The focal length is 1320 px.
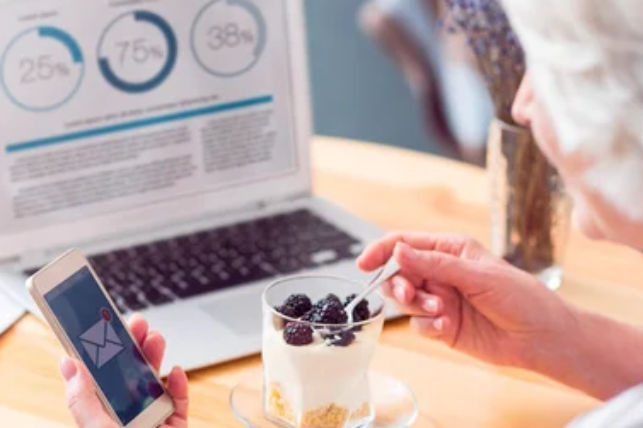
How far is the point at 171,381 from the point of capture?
3.52 ft

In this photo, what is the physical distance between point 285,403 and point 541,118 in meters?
0.35

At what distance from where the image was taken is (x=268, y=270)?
4.47ft

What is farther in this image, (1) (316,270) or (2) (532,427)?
(1) (316,270)

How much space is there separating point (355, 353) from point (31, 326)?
36 centimetres

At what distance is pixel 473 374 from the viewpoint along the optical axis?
4.00 ft

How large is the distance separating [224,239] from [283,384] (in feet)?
1.19

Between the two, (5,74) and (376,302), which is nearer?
(376,302)

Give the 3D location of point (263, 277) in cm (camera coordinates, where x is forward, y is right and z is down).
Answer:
(135, -6, 6)

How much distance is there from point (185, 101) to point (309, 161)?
0.58 ft

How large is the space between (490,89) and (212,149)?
319 millimetres

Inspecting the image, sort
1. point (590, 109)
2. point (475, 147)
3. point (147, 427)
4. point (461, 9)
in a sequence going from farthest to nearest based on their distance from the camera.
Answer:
point (475, 147)
point (461, 9)
point (147, 427)
point (590, 109)

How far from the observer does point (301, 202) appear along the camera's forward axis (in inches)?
60.8

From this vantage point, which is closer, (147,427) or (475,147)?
(147,427)

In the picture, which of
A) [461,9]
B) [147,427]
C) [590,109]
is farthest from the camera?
[461,9]

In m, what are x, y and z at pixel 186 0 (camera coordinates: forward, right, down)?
(1.45, -0.15, -0.23)

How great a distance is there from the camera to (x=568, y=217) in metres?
1.41

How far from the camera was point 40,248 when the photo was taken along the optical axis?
4.53 feet

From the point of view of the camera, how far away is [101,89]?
4.60 ft

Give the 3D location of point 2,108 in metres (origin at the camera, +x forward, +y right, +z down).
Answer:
(1.34, -0.33, -0.11)

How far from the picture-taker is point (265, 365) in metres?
1.11

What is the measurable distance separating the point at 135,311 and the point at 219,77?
0.33 meters

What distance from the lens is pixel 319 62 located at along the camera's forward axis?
286 centimetres
